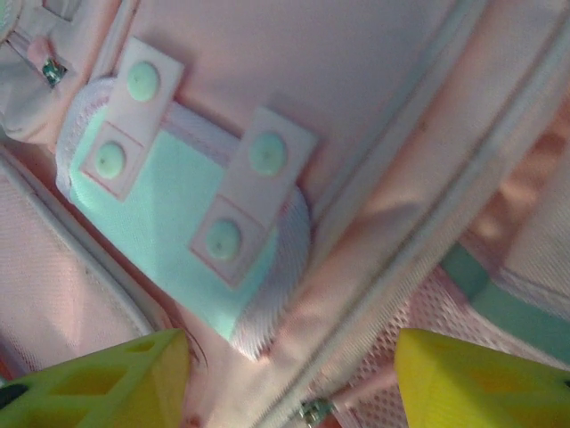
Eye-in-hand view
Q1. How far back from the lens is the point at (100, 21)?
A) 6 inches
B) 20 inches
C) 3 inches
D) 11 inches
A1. A) 6 inches

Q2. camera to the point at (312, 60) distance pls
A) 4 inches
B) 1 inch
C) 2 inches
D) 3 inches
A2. A) 4 inches

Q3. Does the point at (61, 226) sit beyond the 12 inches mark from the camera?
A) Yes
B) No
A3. B) No

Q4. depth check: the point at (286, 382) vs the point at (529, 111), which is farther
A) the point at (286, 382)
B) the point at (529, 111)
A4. A) the point at (286, 382)

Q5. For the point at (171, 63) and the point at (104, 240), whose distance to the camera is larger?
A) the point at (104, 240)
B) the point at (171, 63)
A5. A) the point at (104, 240)

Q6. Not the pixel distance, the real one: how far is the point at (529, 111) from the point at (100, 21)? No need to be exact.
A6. 6 inches

